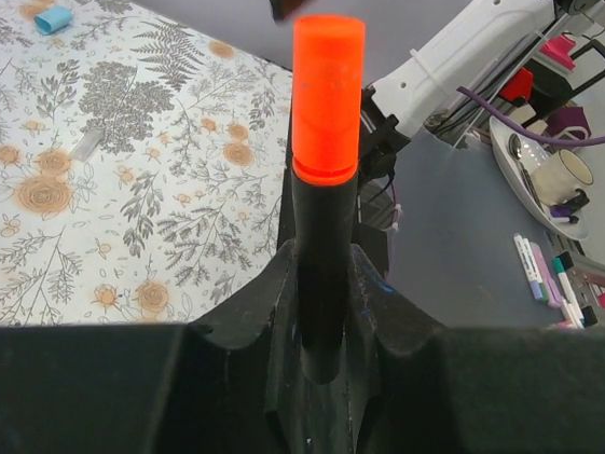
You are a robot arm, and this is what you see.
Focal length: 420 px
The real width of the bright orange cap is roughly 0.014 metres.
The overall length of the bright orange cap works out to 0.036 metres.
